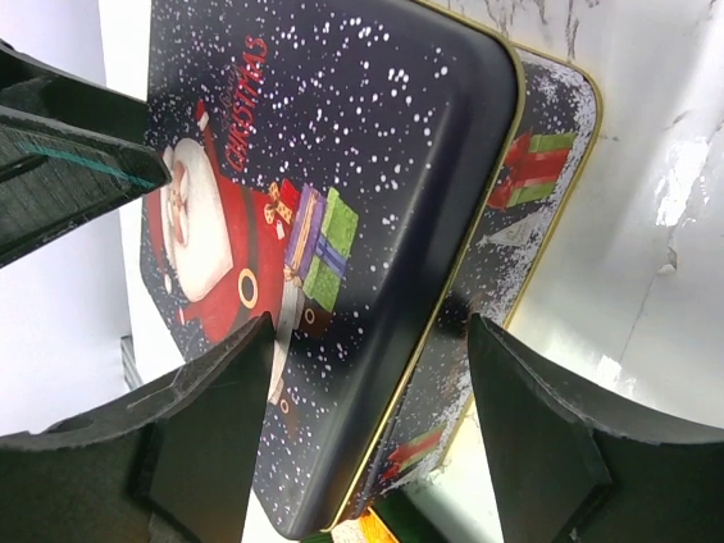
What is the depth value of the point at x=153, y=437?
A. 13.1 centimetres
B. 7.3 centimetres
B
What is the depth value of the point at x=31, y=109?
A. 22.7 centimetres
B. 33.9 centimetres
A
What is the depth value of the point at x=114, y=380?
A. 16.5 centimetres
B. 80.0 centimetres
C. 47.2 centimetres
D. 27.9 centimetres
B
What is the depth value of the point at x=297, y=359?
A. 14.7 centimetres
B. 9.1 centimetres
A
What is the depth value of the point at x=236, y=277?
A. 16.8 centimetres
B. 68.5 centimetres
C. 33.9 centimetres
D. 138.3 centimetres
A
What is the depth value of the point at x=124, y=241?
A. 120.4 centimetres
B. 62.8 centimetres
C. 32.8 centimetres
B
